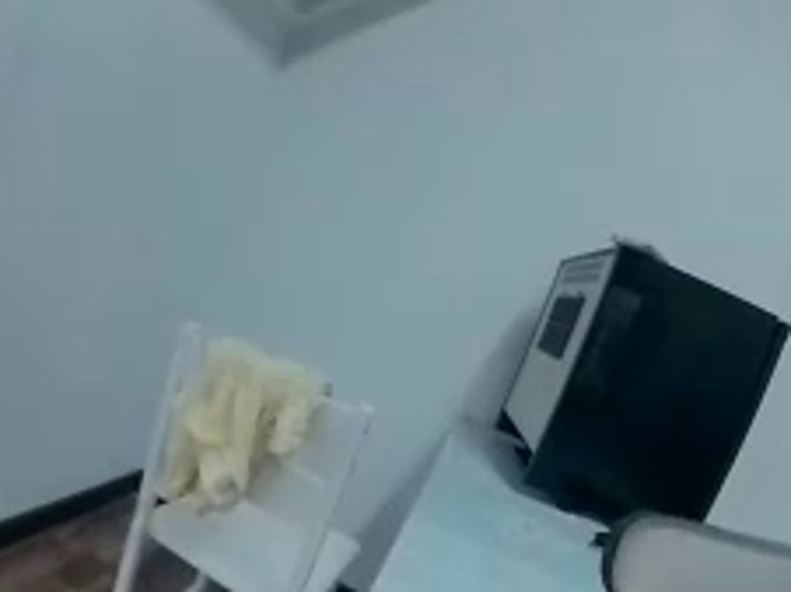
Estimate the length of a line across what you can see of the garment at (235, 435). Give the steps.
Physical size ≈ 25.1 cm
Endpoints: (203, 508), (270, 358)
Size in pixels = √((270 - 203)² + (508 - 358)²) = 164 px
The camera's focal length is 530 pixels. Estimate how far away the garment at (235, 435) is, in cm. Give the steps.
Distance from the camera = focal length × physical size / size in pixels = 530 × 25.1 / 164 = 81.1 cm
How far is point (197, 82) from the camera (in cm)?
133.6
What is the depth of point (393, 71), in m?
1.517
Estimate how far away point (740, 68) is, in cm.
118.3
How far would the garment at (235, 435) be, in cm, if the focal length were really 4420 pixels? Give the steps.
Distance from the camera = focal length × physical size / size in pixels = 4420 × 25.1 / 164 = 676.5 cm
